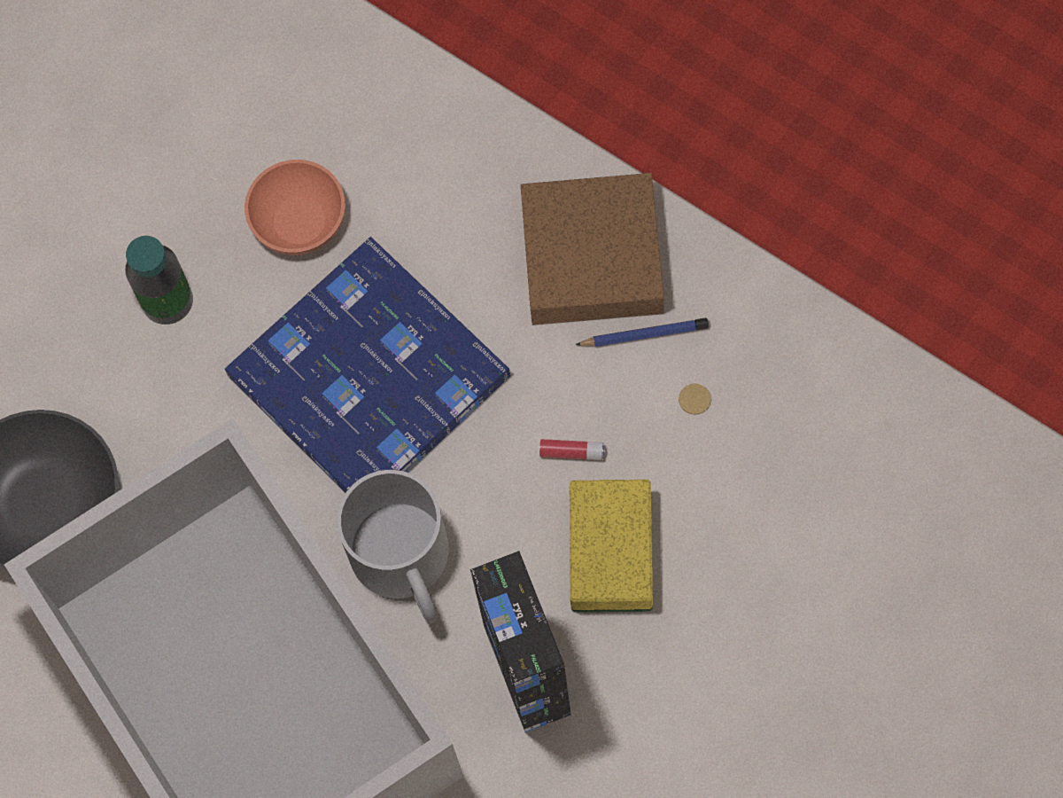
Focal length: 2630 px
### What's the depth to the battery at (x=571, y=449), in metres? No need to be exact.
approx. 2.1 m

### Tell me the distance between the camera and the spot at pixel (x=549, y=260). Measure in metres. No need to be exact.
approx. 2.1 m

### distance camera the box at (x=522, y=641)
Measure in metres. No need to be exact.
approx. 1.9 m

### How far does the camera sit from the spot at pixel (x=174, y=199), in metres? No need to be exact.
approx. 2.2 m

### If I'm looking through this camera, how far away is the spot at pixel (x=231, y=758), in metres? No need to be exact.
approx. 2.0 m

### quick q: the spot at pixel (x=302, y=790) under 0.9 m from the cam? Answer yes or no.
no

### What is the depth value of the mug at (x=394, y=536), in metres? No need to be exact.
approx. 2.1 m

